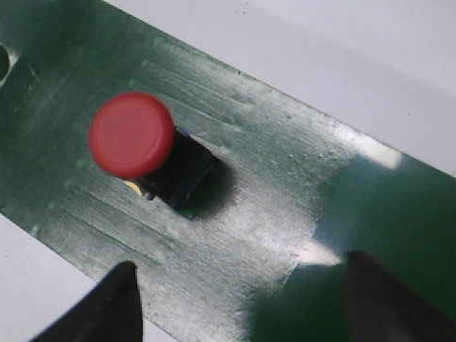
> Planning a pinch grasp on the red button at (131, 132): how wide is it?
3.6 centimetres.
